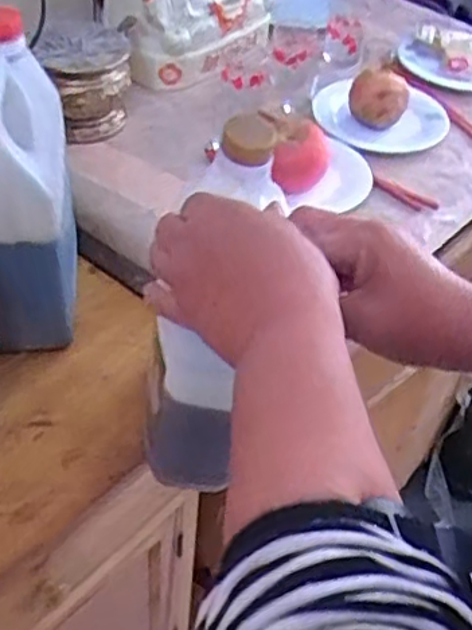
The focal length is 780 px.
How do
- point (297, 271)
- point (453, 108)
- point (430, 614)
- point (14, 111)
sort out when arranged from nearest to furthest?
point (430, 614)
point (297, 271)
point (14, 111)
point (453, 108)

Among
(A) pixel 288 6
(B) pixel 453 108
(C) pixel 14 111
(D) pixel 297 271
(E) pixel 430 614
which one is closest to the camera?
(E) pixel 430 614

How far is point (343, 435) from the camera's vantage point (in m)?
0.291

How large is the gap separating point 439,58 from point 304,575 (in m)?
0.949

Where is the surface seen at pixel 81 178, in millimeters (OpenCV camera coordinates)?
(-157, -138, 807)

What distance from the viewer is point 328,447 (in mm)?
287

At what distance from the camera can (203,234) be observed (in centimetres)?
40.2

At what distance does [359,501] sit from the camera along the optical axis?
0.273 m

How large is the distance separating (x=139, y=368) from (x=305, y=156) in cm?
27.1

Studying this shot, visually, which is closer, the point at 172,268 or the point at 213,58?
the point at 172,268

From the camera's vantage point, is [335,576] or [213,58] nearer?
[335,576]

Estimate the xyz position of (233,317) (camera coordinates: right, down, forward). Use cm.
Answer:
(-0.1, 0.1, 36.2)

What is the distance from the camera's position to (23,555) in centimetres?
54.4

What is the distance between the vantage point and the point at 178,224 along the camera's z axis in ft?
1.385

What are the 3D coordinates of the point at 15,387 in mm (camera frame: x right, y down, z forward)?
(-187, 61, 657)

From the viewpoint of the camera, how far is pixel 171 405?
496 mm

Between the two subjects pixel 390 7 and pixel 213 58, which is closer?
pixel 213 58

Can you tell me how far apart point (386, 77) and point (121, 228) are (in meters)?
0.333

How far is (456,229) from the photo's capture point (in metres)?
0.813

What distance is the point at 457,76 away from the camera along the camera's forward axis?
39.32 inches

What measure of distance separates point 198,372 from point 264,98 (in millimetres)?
567

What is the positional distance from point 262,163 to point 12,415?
300 millimetres

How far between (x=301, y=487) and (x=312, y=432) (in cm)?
2.7
